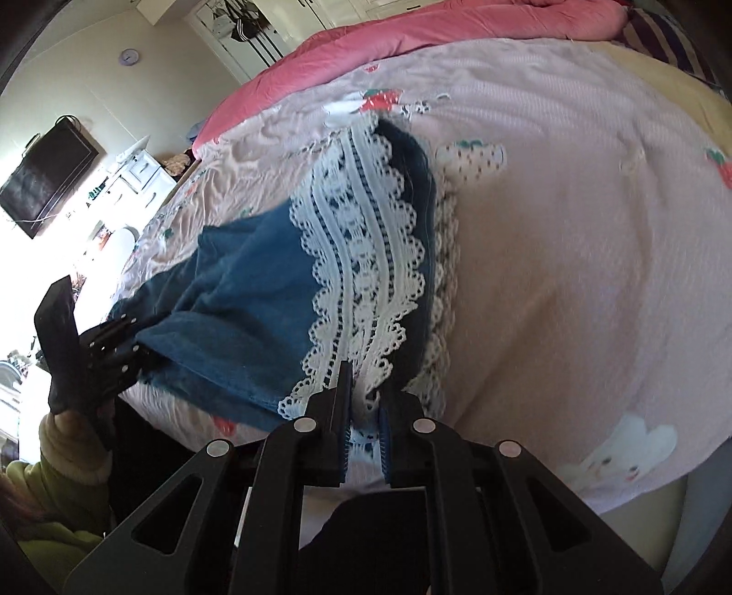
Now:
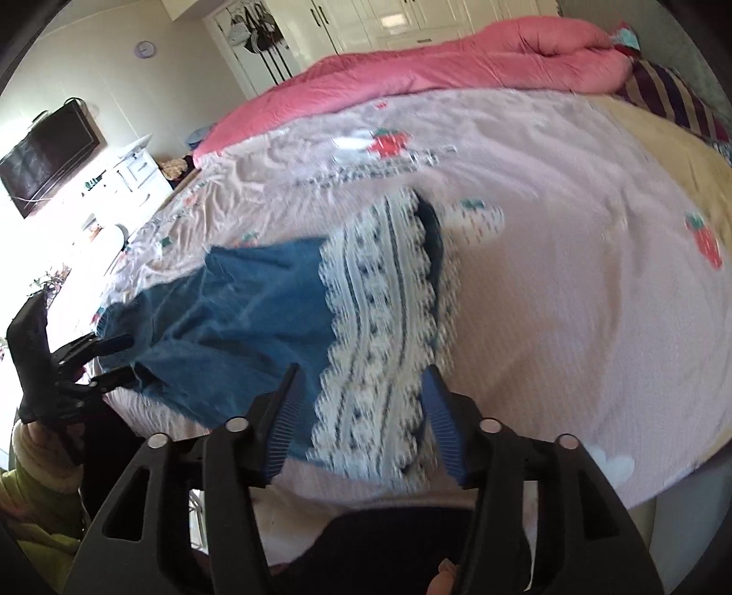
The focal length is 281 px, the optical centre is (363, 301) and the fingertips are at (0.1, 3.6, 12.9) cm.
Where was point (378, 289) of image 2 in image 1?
[353, 221]
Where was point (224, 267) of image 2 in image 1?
[215, 243]
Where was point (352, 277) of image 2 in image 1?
[323, 212]
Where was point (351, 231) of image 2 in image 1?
[318, 168]
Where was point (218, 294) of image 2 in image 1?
[210, 270]
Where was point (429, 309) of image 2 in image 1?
[414, 233]
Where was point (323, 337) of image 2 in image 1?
[306, 288]
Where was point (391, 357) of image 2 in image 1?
[379, 293]
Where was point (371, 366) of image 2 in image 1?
[360, 308]
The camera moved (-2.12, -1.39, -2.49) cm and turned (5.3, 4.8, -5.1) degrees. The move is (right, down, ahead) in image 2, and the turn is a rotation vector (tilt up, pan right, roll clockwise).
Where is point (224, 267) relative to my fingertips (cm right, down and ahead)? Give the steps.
In image 1: (215, 243)
Lens distortion: too large to triangulate
Estimated depth ~ 30.0 cm
Right of the camera ~ -16.3 cm
Down from the camera ~ -4.0 cm
Offset = (right, down, depth) - fingertips = (-16.3, -4.0, 30.0) - (0.1, 3.6, 12.9) = (-16.4, -7.6, 17.1) cm
Would the fingertips close on that exact spot? no
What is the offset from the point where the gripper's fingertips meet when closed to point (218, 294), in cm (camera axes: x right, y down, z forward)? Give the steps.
In image 1: (210, 270)
Lens distortion: too large to triangulate
Estimated depth ~ 27.1 cm
Right of the camera ~ -15.3 cm
Down from the camera ~ -0.8 cm
Offset = (right, down, depth) - fingertips = (-15.3, -0.8, 27.1) - (0.1, 3.6, 12.9) = (-15.4, -4.4, 14.2) cm
Would the fingertips close on that exact spot? no
